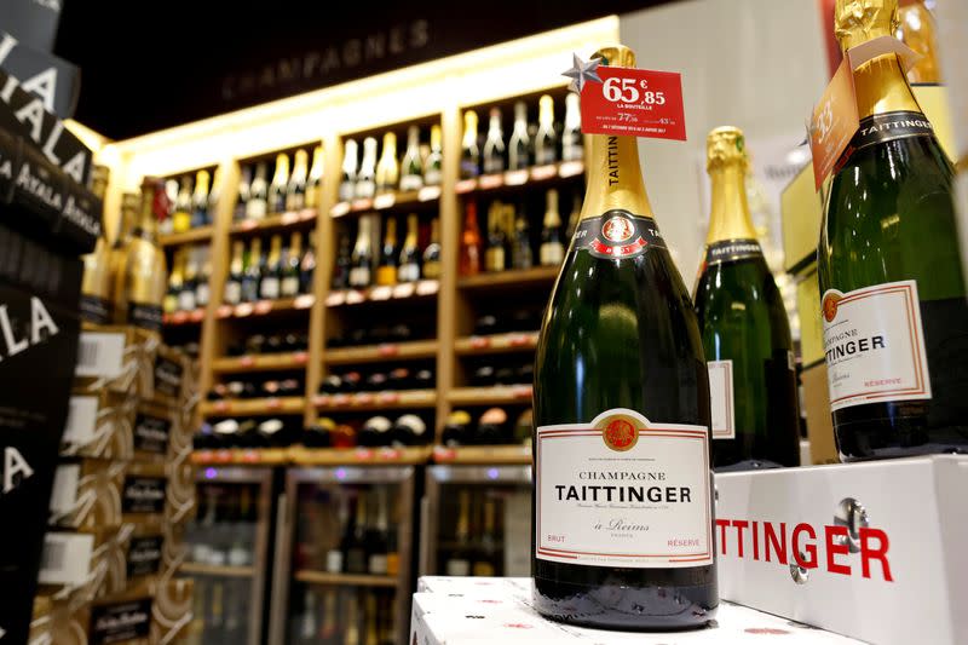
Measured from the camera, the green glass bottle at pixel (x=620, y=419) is 58.0 cm away.
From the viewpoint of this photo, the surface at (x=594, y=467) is 57.6 cm away.
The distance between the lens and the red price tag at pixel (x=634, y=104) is 63.9 cm.
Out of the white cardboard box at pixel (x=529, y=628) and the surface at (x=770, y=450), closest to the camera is the white cardboard box at pixel (x=529, y=628).
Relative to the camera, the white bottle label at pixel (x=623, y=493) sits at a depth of 56.8 cm.
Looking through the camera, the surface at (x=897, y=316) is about 54.7 cm away.
